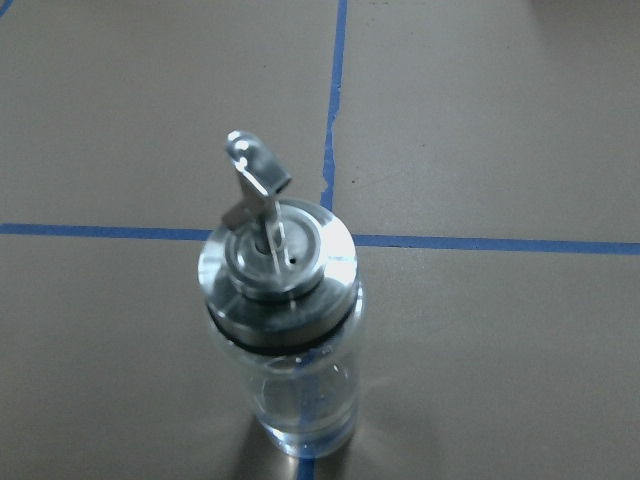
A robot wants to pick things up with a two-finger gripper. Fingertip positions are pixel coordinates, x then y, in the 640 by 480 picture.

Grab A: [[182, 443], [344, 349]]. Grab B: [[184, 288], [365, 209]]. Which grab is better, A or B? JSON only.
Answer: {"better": "B", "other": "finger_hits_object"}

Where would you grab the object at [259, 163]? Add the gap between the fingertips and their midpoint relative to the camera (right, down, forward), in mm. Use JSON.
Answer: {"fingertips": [[187, 273], [350, 226]], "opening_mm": 49, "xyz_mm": [-14, 3, 135]}

